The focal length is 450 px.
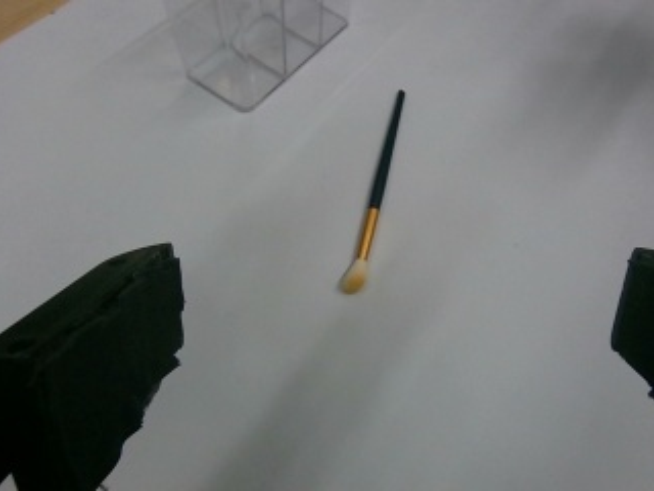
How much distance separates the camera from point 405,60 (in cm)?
34.1

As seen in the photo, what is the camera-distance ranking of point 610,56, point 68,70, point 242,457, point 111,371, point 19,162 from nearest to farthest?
point 111,371 → point 242,457 → point 19,162 → point 68,70 → point 610,56

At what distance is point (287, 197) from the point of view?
0.283 meters

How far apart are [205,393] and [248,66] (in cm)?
19.5

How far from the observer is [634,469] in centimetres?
21.9

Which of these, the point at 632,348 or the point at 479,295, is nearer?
the point at 632,348

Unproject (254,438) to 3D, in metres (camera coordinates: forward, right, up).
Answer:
(0.221, -0.035, -0.095)

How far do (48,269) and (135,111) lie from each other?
0.119 metres

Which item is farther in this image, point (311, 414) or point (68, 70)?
point (68, 70)

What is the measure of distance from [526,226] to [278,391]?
0.184 m

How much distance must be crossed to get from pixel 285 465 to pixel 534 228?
8.06 inches

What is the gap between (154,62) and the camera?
329mm

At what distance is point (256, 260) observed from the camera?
0.263 m

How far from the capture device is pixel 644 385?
238 millimetres

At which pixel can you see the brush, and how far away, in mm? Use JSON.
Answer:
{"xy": [379, 189], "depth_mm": 283}

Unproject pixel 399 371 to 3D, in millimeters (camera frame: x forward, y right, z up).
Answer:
(237, 39, -68)

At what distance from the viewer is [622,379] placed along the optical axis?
239mm

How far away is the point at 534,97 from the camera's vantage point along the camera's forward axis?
13.00 inches
